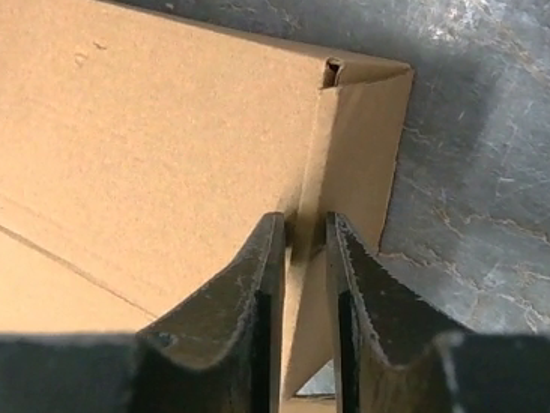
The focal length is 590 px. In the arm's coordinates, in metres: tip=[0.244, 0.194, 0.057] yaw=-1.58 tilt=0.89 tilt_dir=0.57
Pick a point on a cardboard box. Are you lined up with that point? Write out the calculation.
Cardboard box: at (110, 144)
Going straight down, the gripper lands at: (304, 225)
Error right in the picture ~ -0.066 m
Error up in the picture ~ 0.016 m
Picture right, in the arm's axes = (cos(yaw), sin(yaw)) = (cos(-1.58), sin(-1.58)) = (-0.009, -1.000)
Picture up, in the arm's axes = (-sin(yaw), cos(yaw)) = (1.000, -0.009)
Move = error right * picture right + error up * picture up = -0.066 * (-0.009, -1.000) + 0.016 * (1.000, -0.009) = (0.017, 0.066) m
Target = tip + move = (0.244, 0.194) + (0.017, 0.066) = (0.261, 0.260) m
Length of the move = sqrt(0.017**2 + 0.066**2) = 0.068 m
Lined up (within 0.02 m)? 0.068 >= 0.02, so no
